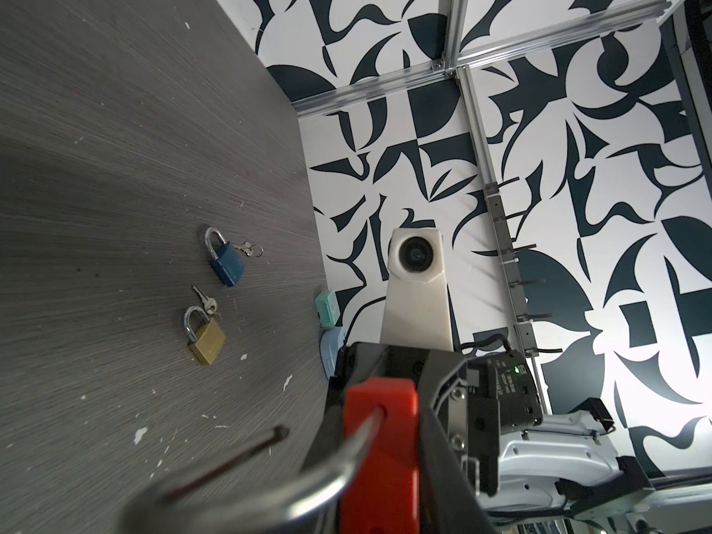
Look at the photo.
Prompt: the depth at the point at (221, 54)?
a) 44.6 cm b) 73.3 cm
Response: a)

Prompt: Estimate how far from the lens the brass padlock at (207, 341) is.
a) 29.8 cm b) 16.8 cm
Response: a)

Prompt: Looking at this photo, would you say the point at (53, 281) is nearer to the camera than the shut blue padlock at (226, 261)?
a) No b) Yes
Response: b)

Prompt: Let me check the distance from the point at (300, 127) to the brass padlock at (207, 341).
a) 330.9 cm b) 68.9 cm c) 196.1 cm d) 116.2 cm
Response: b)

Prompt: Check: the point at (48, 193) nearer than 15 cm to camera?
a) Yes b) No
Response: b)

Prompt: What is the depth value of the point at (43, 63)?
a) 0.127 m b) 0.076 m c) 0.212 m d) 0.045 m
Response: c)

